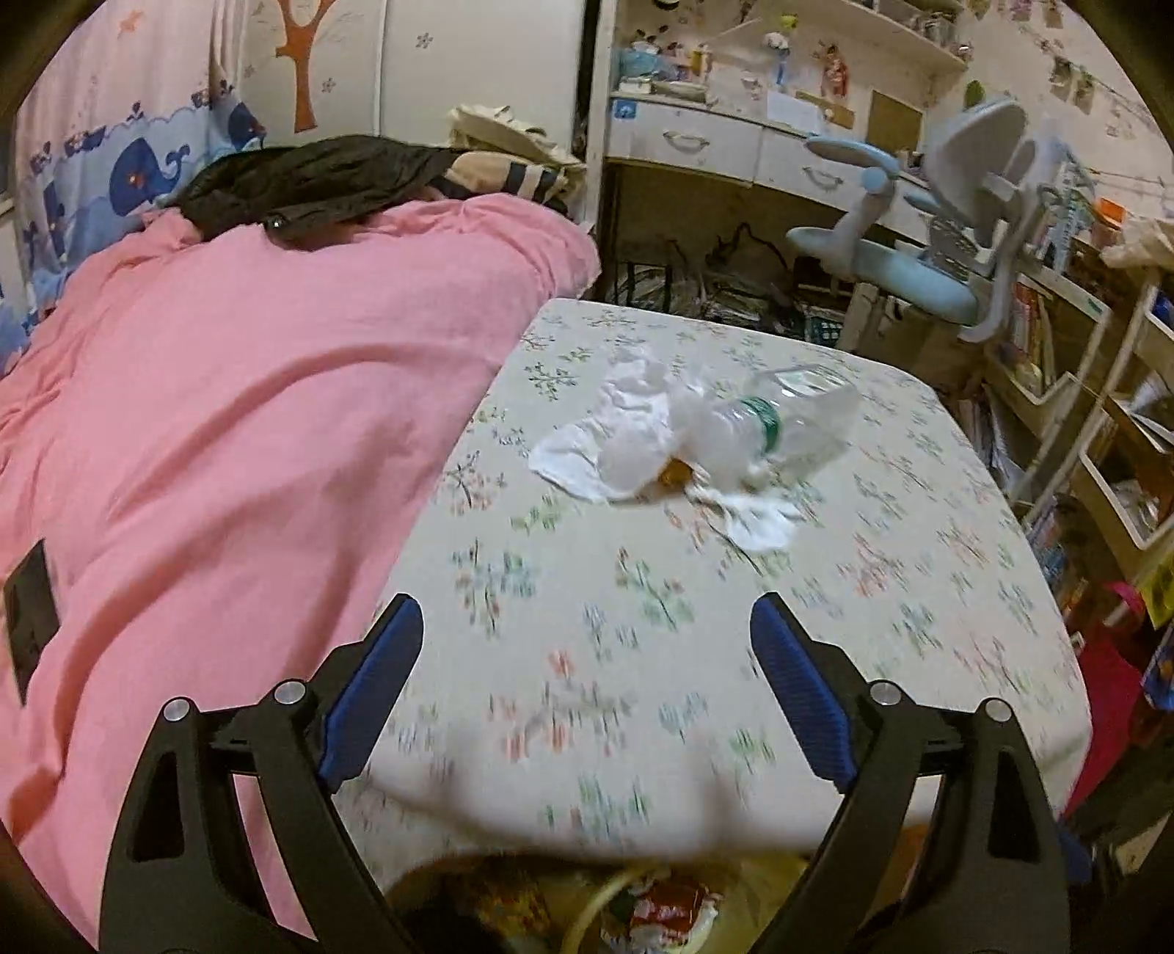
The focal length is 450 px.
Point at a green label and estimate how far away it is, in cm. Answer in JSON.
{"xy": [764, 409], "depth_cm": 26.5}
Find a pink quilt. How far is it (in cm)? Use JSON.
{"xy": [230, 425], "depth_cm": 19.8}
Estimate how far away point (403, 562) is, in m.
0.22
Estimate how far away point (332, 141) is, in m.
0.70
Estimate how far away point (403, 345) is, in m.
0.30
